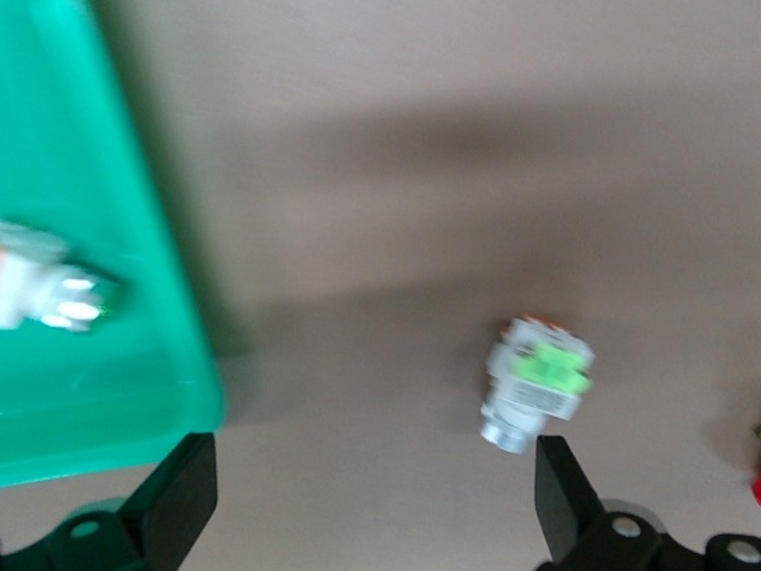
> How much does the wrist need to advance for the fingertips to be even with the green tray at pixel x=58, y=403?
about 11.8 centimeters
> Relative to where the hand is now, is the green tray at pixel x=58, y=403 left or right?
left
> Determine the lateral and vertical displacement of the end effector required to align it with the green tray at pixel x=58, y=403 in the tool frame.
left: 17.8 centimeters and down: 3.4 centimeters
